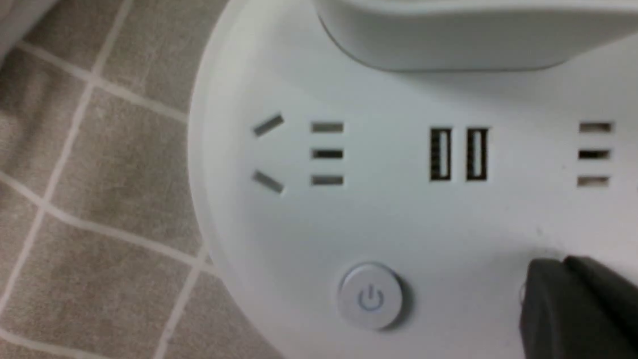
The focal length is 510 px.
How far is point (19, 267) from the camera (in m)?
0.15
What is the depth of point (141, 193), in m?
0.15
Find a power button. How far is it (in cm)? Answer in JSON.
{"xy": [369, 296], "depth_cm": 12.2}
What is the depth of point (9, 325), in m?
0.15
